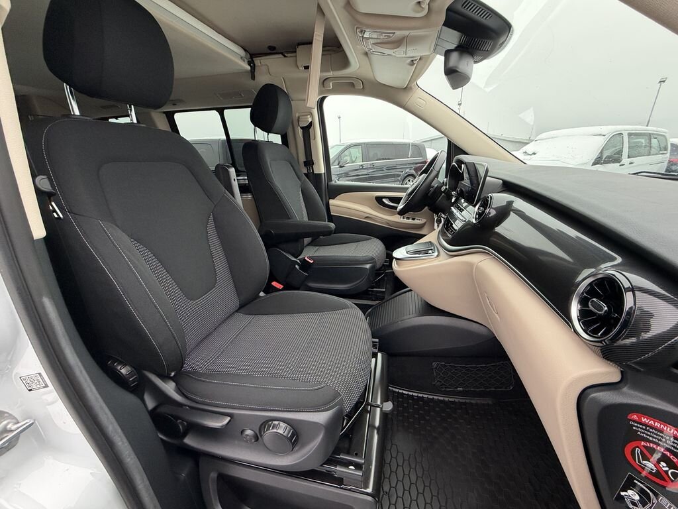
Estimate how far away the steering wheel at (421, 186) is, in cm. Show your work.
Edge pixels: (445, 152), (398, 215)
Physical size ≈ 41.1 cm
Size in the image = √((445 - 398)² + (215 - 152)²) = 79 px
Focal length ≈ 270 px
Depth = focal length · physical size / size in the image = 270 · 41.1 / 79 = 140.5 cm
